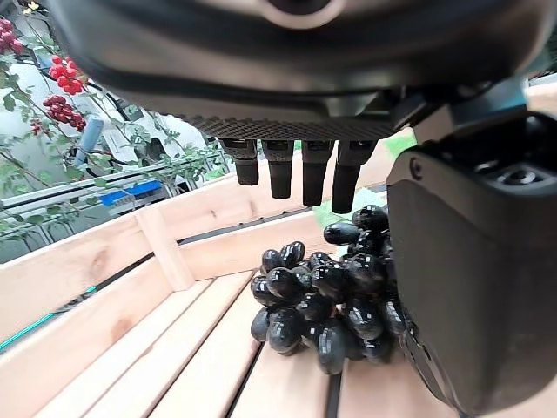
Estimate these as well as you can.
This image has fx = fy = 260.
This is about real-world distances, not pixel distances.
Q: Length of the straight line joining the point at [373, 136] and the point at [209, 266]? A rough figure will do.
A: 14 in
Q: I want to know how far the point at [373, 136] is from the camera. A rough figure will do.
A: 3 in
Q: what depth is the point at [156, 228] at
A rough figure will do.
A: 15 in
Q: Depth to the point at [110, 403], please. A rough figure will do.
A: 8 in
Q: From where the camera is, is the point at [197, 192] the more distant one compared to the point at [414, 199]? (Y/N)
A: Y
Q: Are the camera and the point at [209, 266] less than 9 in apart? (Y/N)
A: N
